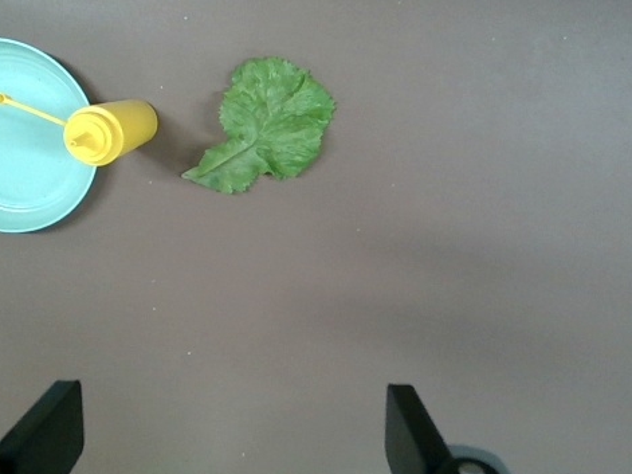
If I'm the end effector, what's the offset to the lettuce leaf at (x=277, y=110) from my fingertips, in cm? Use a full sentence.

Expressed in the hand's own frame, the displacement to the lettuce leaf at (x=277, y=110) is 1.8cm to the right, 11.4cm up and 38.6cm forward.

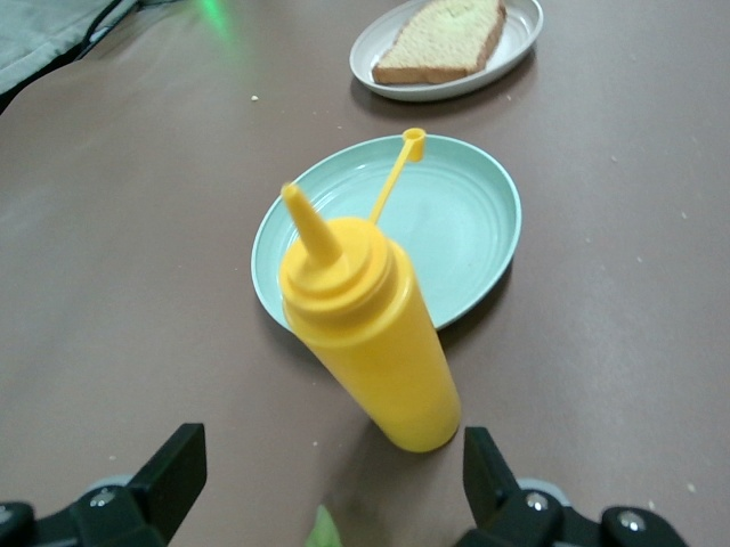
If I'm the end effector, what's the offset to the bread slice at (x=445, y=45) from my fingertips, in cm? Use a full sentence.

Expressed in the hand's own frame, the displacement to the bread slice at (x=445, y=45) is 9.2cm to the right, 26.0cm up and 31.3cm forward.

